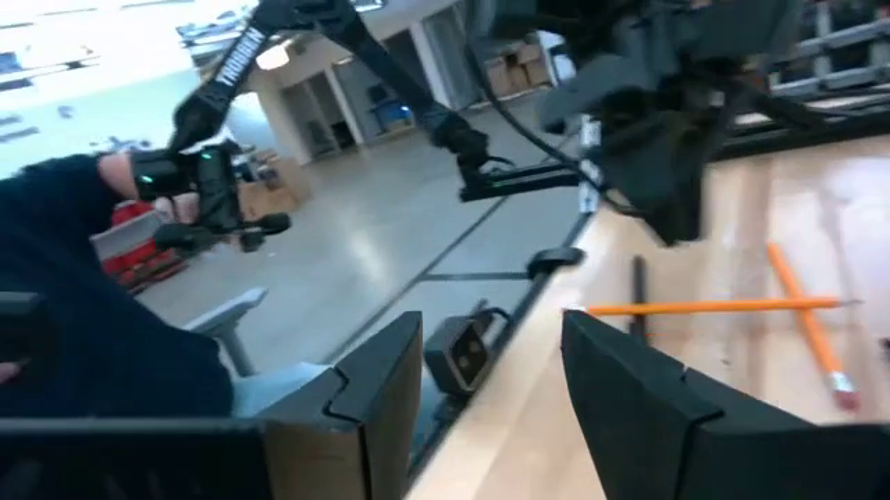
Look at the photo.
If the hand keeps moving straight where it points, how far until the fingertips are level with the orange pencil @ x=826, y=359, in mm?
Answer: 124 mm
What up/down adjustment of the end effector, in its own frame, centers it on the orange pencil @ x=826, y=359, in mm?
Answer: 92 mm down
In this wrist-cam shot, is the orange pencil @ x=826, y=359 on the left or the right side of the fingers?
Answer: Right
